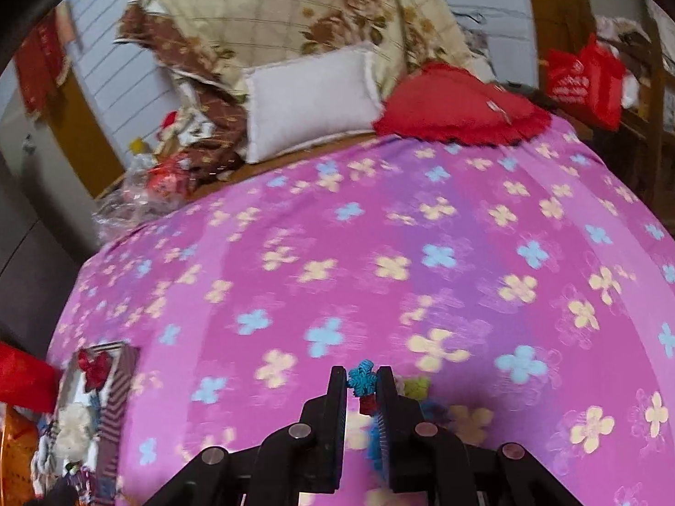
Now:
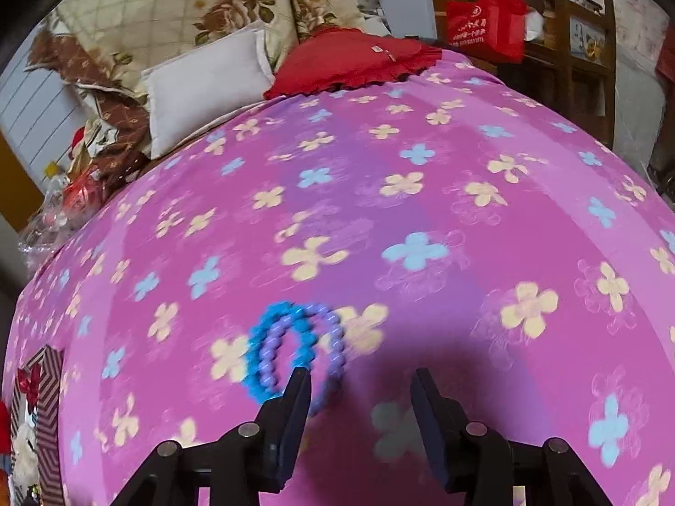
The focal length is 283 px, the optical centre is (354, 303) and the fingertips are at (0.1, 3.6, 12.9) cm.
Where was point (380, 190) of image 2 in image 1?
[499, 292]
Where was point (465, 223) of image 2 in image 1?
[564, 343]
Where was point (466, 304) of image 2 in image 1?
[549, 419]
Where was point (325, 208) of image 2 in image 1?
[449, 298]
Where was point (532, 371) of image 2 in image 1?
[579, 479]
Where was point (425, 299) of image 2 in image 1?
[522, 410]
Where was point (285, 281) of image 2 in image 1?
[411, 367]
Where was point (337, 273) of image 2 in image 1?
[457, 372]
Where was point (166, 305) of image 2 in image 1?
[279, 352]
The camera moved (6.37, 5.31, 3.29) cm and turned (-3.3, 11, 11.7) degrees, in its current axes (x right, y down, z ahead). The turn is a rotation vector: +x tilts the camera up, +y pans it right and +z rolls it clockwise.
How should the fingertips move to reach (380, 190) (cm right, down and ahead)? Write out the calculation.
Match in image 1: (499, 292)
Lens distortion: large, but it has little effect on this depth
Without the rotation = (499, 292) rotated by (3.3, -11, -11.7) degrees = (431, 255)
Shift in y = 255 − 190 = 65 px
Pixels from centre = 255 − 303 = -48 px
Depth = (focal length × move down − pixels from centre × move ahead) ÷ shift = (283 × 5.31 − (-48) × 3.29) ÷ 65 = (1502.73 − (-157.92)) ÷ 65 = 1660.65 ÷ 65 = 25.5 cm
Right of the camera ≈ 2.4 cm
Down from the camera ≈ -10.8 cm
Offset = (right, down, depth) − fingertips = (2.4, -10.8, 25.5) − (0.1, 3.6, 12.9) = (2.3, -14.4, 12.6) cm
If I closed now, would that point be between the fingertips? no
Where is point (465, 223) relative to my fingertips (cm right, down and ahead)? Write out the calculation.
Match in image 1: (564, 343)
Lens distortion: too large to triangulate
Depth by eye ≈ 20.9 cm
Right of the camera ≈ 8.9 cm
Down from the camera ≈ -6.4 cm
Offset = (right, down, depth) − fingertips = (8.9, -6.4, 20.9) − (0.1, 3.6, 12.9) = (8.8, -10.0, 8.0) cm
If I closed now, would that point be between the fingertips? no
